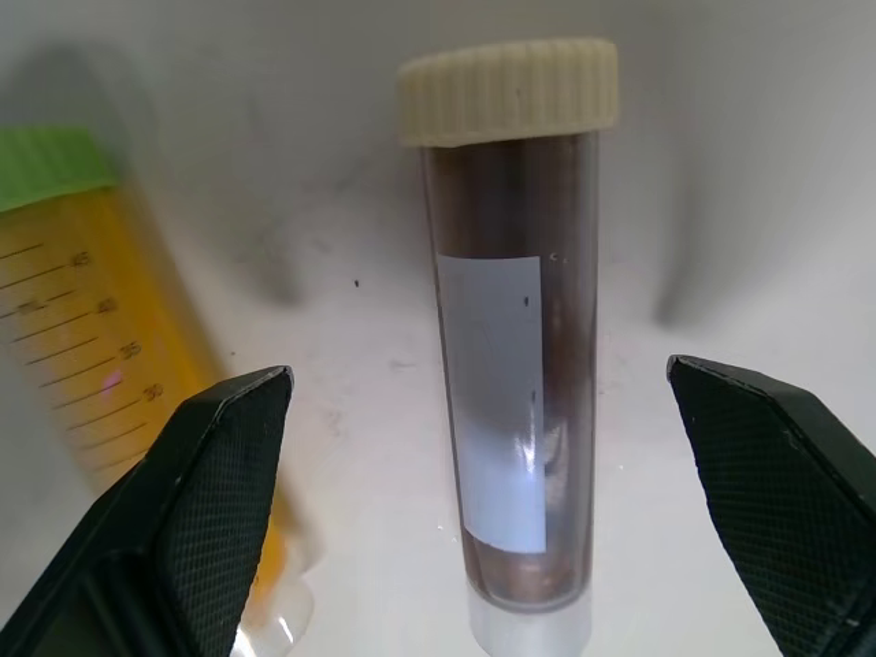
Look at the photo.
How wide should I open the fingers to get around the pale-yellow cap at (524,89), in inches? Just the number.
0.5
